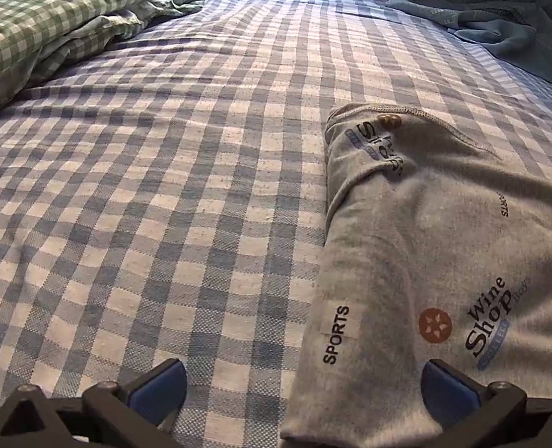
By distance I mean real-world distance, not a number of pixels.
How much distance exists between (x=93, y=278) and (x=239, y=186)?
0.10 meters

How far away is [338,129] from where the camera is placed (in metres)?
0.23

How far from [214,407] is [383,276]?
9.1 centimetres

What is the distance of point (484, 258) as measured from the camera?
0.552 feet

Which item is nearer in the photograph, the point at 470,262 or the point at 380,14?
the point at 470,262

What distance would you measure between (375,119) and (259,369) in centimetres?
16.1

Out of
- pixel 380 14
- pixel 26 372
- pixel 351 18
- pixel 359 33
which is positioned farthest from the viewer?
pixel 380 14

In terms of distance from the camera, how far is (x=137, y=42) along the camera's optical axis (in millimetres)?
429

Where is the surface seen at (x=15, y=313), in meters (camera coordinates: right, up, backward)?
(-0.138, -0.041, -0.153)

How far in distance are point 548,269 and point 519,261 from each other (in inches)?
0.83

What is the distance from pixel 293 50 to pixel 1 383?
1.454 feet

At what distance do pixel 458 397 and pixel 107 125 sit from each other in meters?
0.30

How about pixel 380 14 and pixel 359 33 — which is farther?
pixel 380 14

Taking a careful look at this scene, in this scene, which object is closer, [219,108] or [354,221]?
[354,221]

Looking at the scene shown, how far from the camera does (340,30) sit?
534 mm

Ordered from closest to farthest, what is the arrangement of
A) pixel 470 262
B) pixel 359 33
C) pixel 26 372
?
pixel 26 372 → pixel 470 262 → pixel 359 33

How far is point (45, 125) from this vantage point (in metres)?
0.28

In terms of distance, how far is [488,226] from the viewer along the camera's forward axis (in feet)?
0.59

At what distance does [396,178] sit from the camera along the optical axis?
0.20 m

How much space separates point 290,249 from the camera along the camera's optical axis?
0.20 meters

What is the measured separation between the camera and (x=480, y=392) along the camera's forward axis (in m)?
0.09

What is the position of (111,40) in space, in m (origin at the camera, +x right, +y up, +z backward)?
(-0.237, 0.269, -0.444)

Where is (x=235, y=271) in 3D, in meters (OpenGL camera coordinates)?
(-0.021, -0.024, -0.184)
